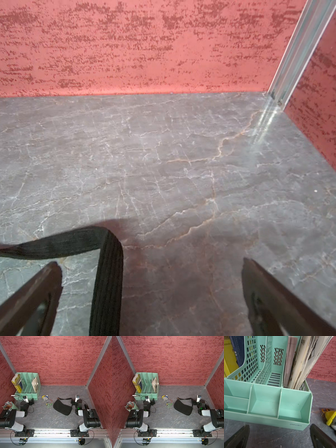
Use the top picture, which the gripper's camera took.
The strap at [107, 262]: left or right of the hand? left
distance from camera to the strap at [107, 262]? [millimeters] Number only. 163
